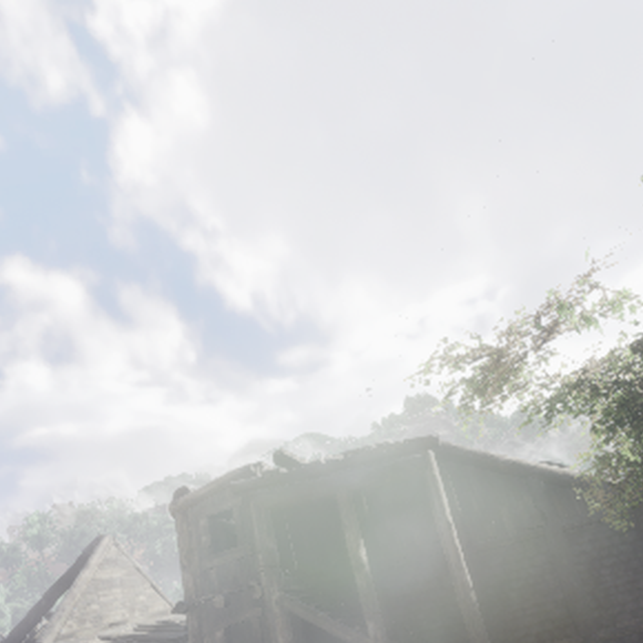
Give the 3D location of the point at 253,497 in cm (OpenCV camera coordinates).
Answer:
(-169, 466, 1769)

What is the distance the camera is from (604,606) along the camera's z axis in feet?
55.1

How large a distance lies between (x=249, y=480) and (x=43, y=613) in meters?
10.0

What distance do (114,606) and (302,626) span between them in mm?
8048

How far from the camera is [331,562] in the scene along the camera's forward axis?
742 inches

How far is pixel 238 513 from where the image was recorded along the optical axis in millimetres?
17867

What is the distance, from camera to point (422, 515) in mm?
18752

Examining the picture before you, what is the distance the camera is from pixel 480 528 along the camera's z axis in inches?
720

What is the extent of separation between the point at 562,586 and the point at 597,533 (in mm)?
1685

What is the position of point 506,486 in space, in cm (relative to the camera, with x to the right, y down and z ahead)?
(507, 464, 1856)

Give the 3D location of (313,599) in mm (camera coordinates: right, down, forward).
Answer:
(-186, 7709, 18367)

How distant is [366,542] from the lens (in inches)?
735

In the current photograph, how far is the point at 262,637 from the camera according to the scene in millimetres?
16533

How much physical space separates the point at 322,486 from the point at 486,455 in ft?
15.6

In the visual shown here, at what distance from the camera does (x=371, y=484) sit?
17288mm

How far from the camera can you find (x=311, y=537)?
1921 centimetres
